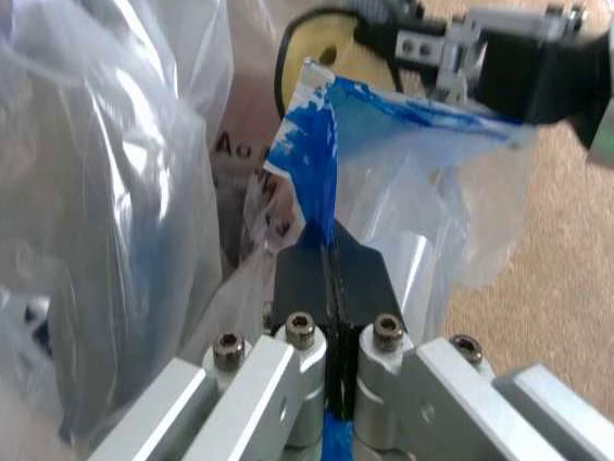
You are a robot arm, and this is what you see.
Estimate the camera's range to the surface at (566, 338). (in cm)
roughly 50.1 cm
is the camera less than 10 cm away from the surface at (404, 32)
no
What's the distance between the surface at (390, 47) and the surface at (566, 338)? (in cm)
roughly 46.4 cm
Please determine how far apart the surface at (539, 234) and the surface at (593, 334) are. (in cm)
roughly 12.5 cm
